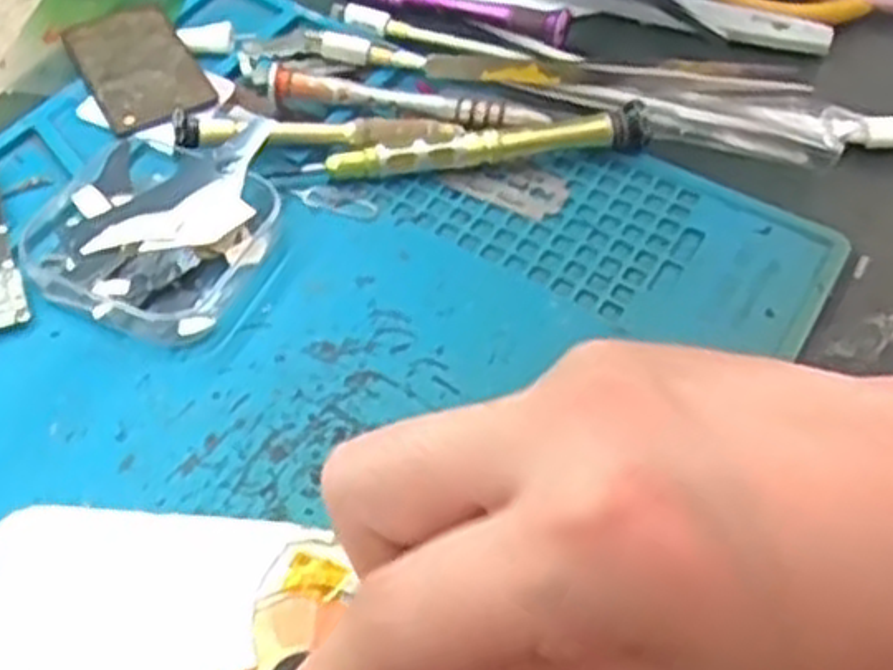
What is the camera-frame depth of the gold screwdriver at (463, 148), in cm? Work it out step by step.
Edge pixels: (326, 175), (648, 126)
Physical span parallel to the image plane ≈ 10.4 cm
Span in the image = √((648 - 326)² + (175 - 126)²) = 326 px
Focal length ≈ 1110 px
Depth = focal length · physical span / span in the image = 1110 · 10.4 / 326 = 35.4 cm
